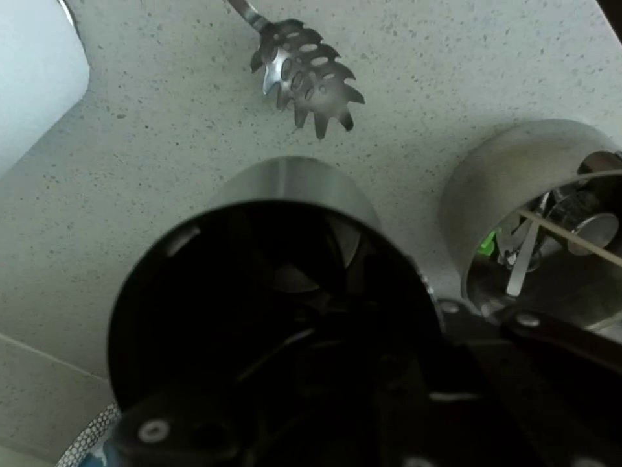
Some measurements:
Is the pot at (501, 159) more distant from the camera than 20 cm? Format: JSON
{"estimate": true}

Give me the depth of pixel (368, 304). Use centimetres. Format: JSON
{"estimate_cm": 12.9}

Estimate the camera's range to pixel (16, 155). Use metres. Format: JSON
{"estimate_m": 0.273}

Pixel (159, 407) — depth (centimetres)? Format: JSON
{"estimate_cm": 8.9}

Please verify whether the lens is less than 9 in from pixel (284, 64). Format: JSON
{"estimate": false}

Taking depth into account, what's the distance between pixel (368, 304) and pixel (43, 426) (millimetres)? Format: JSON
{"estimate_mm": 529}

